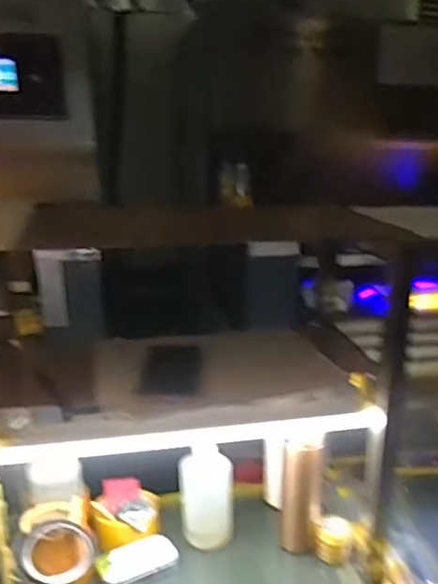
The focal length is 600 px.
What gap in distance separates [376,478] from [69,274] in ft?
4.280

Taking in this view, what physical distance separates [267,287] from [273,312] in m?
0.087

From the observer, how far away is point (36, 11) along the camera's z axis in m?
2.440

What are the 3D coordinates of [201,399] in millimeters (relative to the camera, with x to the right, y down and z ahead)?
(-22, 140, 778)

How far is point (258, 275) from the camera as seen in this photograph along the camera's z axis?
6.762 feet

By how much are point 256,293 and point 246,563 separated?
3.813 ft

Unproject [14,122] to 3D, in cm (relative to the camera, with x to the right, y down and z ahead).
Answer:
(-82.8, -68.0, 264.0)

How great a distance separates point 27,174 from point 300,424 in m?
2.224

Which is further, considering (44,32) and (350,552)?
(44,32)

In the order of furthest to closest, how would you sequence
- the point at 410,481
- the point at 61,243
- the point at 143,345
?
the point at 61,243 → the point at 410,481 → the point at 143,345

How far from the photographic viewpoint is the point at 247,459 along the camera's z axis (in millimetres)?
1299

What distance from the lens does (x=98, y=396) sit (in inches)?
29.69

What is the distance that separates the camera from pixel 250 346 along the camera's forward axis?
824 millimetres

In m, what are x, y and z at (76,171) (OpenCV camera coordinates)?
(-0.606, -0.510, 2.736)

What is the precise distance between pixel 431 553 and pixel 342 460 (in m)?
0.307

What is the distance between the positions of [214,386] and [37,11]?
2119 mm

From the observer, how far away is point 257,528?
3.393ft

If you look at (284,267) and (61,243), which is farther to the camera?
(61,243)

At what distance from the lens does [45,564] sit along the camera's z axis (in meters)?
0.833

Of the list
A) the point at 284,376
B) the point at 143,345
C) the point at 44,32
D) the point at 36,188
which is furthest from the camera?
the point at 36,188

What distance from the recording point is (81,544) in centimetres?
84.7

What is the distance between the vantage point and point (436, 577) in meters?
0.837

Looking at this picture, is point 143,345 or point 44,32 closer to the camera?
point 143,345
